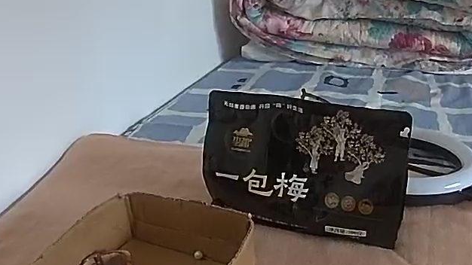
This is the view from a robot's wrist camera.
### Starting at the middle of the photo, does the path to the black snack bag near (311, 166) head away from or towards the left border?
Away from.

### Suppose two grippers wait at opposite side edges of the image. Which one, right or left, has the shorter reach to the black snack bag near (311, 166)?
Right.

